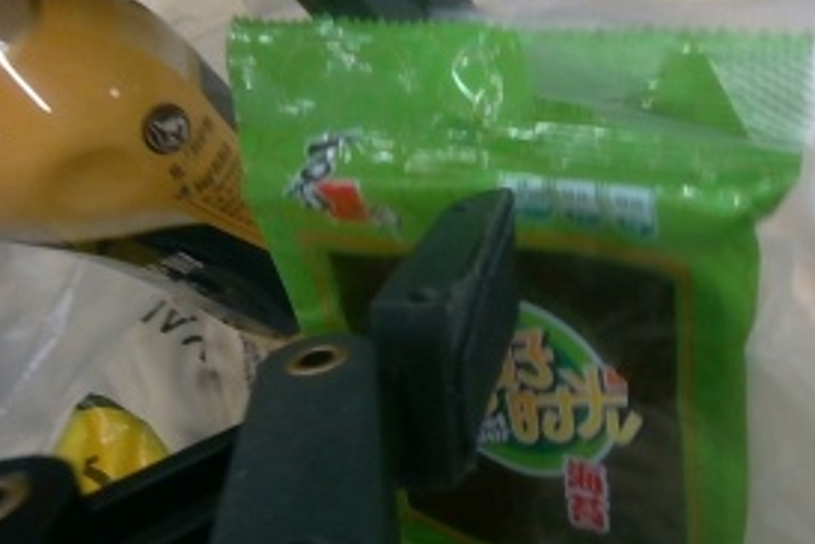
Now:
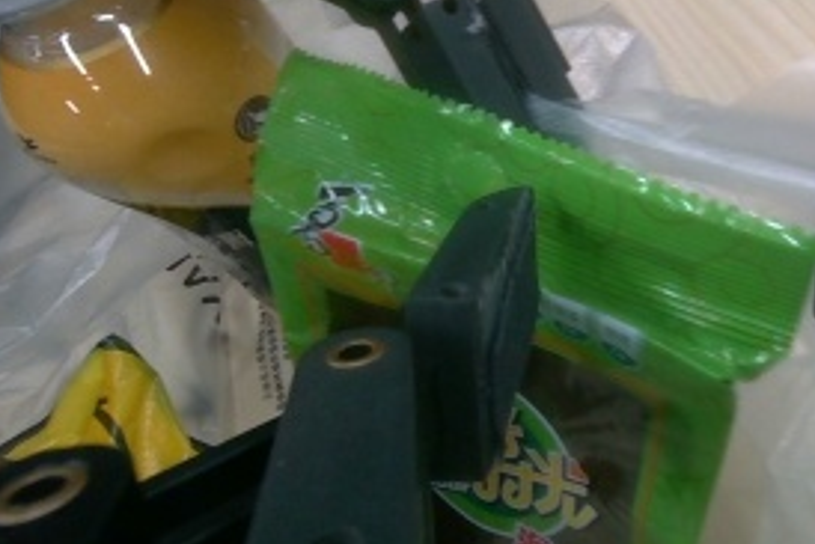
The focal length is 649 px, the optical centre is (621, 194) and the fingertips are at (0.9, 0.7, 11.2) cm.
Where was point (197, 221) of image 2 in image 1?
[138, 249]
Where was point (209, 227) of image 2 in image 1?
[152, 255]
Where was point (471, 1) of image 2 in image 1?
out of view
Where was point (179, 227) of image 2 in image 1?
[125, 263]
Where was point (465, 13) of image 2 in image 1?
out of view
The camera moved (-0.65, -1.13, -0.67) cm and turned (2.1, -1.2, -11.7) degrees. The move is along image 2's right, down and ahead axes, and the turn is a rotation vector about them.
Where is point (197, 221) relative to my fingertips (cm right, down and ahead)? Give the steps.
Match in image 1: (138, 249)
Lens distortion: small
Without the rotation = (138, 249) rotated by (-2.1, 1.2, 11.7) degrees = (155, 175)
Parallax in y = 175 − 221 = -46 px
Pixels from centre = 175 − 194 = -19 px
Depth = (focal length × move down − pixels from centre × move ahead) ÷ parallax = (649 × (-1.13) − (-19) × (-0.67)) ÷ (-46) = (-733.37 − 12.73) ÷ (-46) = -746.1 ÷ (-46) = 16.2 cm
Right of the camera = (x − centre x) × depth ÷ focal length = (197 − 621) × 16.2 ÷ 649 = -10.6 cm
Down from the camera = (y − centre y) × depth ÷ focal length = (221 − 194) × 16.2 ÷ 649 = 0.7 cm
Offset = (right, down, depth) − fingertips = (-10.6, 0.7, 16.2) − (0.9, 0.7, 11.2) = (-11.5, 0.0, 5.0) cm
Between the fingers? no
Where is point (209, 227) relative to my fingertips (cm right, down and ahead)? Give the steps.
Match in image 1: (152, 255)
Lens distortion: small
Without the rotation = (152, 255) rotated by (-2.1, 1.2, 11.7) degrees = (167, 184)
Parallax in y = 184 − 227 = -43 px
Pixels from centre = 184 − 194 = -10 px
Depth = (focal length × move down − pixels from centre × move ahead) ÷ parallax = (649 × (-1.13) − (-10) × (-0.67)) ÷ (-43) = (-733.37 − 6.7) ÷ (-43) = -740.07 ÷ (-43) = 17.2 cm
Right of the camera = (x − centre x) × depth ÷ focal length = (209 − 621) × 17.2 ÷ 649 = -10.9 cm
Down from the camera = (y − centre y) × depth ÷ focal length = (227 − 194) × 17.2 ÷ 649 = 0.9 cm
Offset = (right, down, depth) − fingertips = (-10.9, 0.9, 17.2) − (0.9, 0.7, 11.2) = (-11.8, 0.2, 6.0) cm
Between the fingers? no
